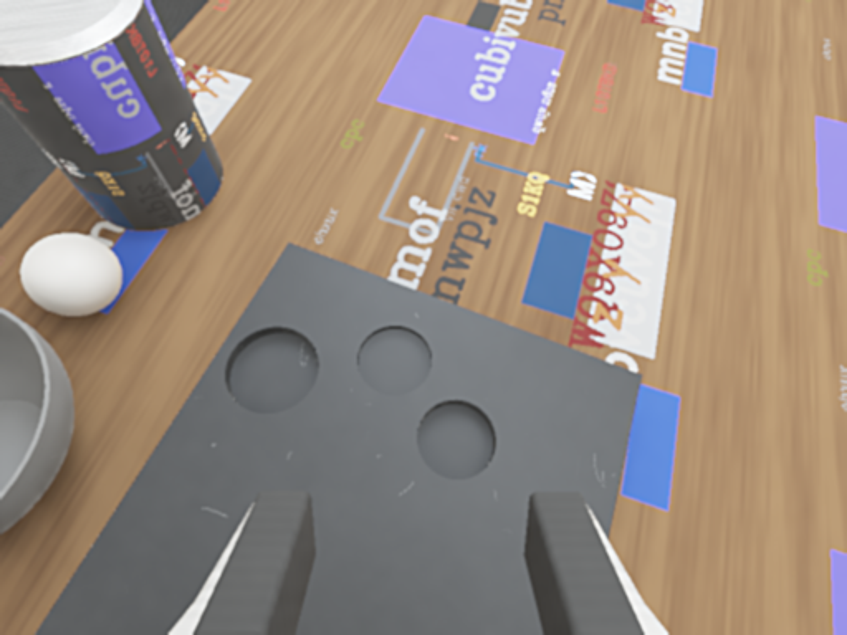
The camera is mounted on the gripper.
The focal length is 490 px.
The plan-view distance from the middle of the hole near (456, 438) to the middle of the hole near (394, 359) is 45 mm.
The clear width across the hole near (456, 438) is 34 mm.
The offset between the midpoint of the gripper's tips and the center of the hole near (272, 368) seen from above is 94 mm.
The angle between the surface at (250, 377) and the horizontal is 0°.
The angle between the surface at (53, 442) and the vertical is 9°.
